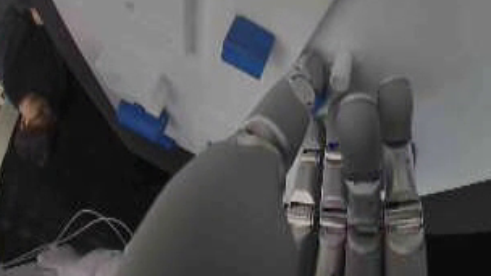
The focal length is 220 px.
[request] Planning a pinch grasp: is the blue square at (246, 46) narrower than the 1.6 in finger gap?
1. No
2. Yes
[reply] 2
